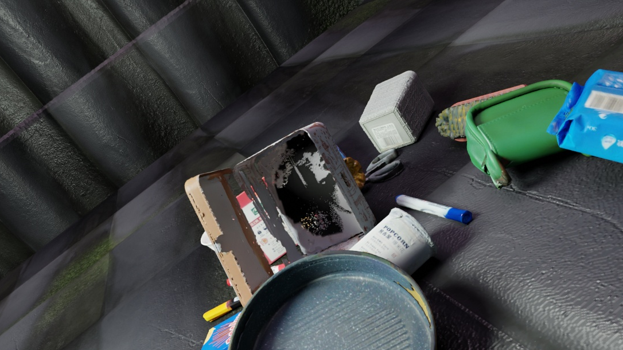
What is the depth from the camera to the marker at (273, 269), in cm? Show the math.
Edges: (226, 283), (285, 266)
Physical size across the line of sight: about 9.6 cm
Size in the image = sqrt((285 - 226)^2 + (283 - 266)^2) = 61 px
Focal length: about 530 px
Depth = focal length * physical size / size in the image = 530 * 9.6 / 61 = 83.4 cm
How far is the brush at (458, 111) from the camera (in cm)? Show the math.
Edges: (460, 141), (522, 84)
Physical size across the line of sight: about 12.1 cm
Size in the image = sqrt((522 - 460)^2 + (141 - 84)^2) = 84 px
Depth = focal length * physical size / size in the image = 530 * 12.1 / 84 = 76.3 cm
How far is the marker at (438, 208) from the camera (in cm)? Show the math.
Edges: (396, 197), (472, 219)
Physical size across the line of sight: about 10.3 cm
Size in the image = sqrt((472 - 396)^2 + (219 - 197)^2) = 79 px
Depth = focal length * physical size / size in the image = 530 * 10.3 / 79 = 69.1 cm
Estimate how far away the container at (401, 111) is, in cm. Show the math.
Edges: (365, 133), (428, 93)
Physical size across the line of sight: about 13.2 cm
Size in the image = sqrt((428 - 365)^2 + (133 - 93)^2) = 75 px
Depth = focal length * physical size / size in the image = 530 * 13.2 / 75 = 93.3 cm
